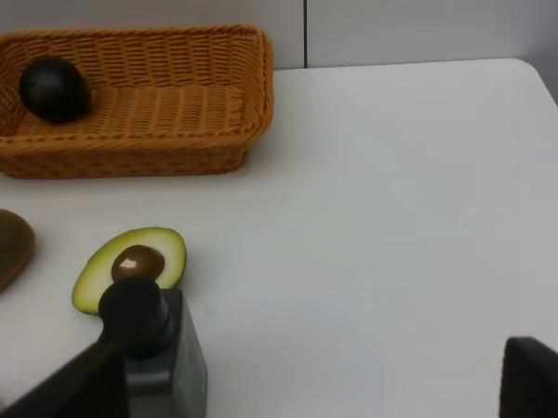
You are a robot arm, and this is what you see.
Query: does the avocado at pixel 150,253 fall within 70 centimeters of gripper tips
Return JSON.
Result: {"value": true}
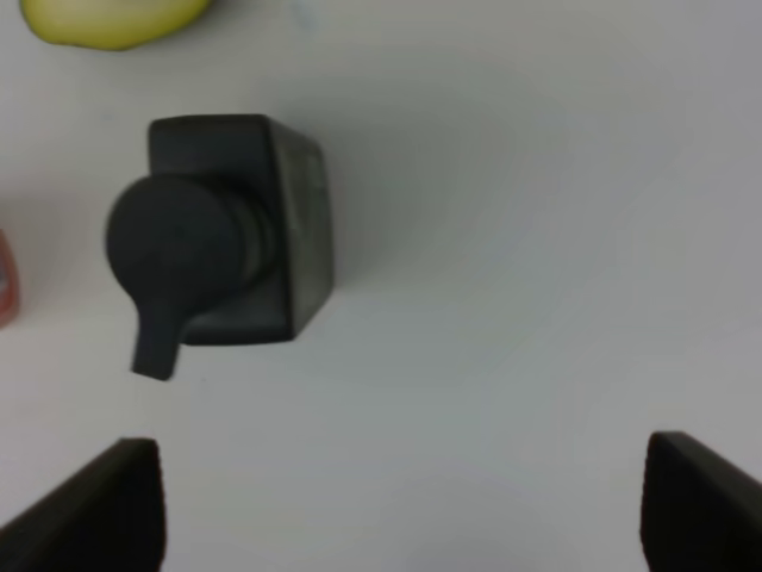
Query: does the halved avocado at pixel 99,24 fall within 40 centimeters of gripper tips
Return JSON.
Result: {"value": true}
